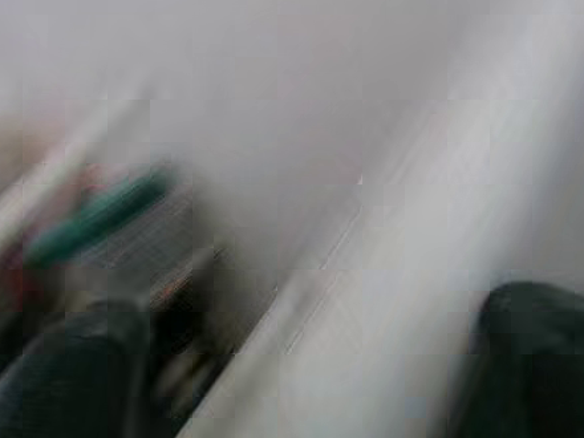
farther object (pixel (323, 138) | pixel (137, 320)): pixel (323, 138)
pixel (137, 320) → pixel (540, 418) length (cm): 7
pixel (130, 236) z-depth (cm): 95
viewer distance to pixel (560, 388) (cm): 7
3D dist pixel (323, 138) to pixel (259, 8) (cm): 21
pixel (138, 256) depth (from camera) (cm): 95
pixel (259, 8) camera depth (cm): 81
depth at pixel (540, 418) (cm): 8
